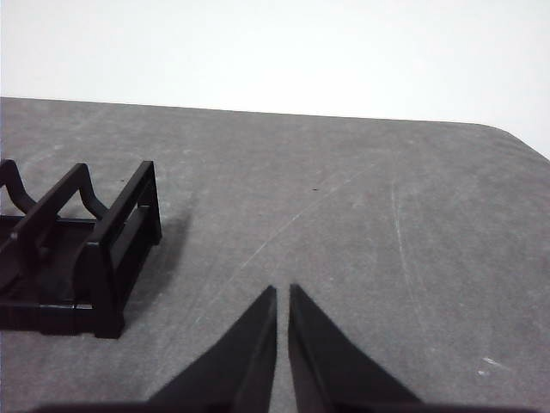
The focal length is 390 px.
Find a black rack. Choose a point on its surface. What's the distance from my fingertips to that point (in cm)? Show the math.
Where the fingertips would meet: at (284, 298), depth ≈ 12.3 cm
Black rack: at (70, 274), depth ≈ 27.2 cm
Ahead = object depth - fingertip depth = 27.2 - 12.3 = 14.9 cm
Right of the fingertips ≈ -14.9 cm
Down from the fingertips ≈ 1.9 cm
Distance = √(ahead² + right² + down²) = √(14.9² + (-14.9)² + 1.9²) = 21.2 cm
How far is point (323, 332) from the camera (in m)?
0.089
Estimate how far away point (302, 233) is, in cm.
38.2
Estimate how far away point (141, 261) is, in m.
0.320
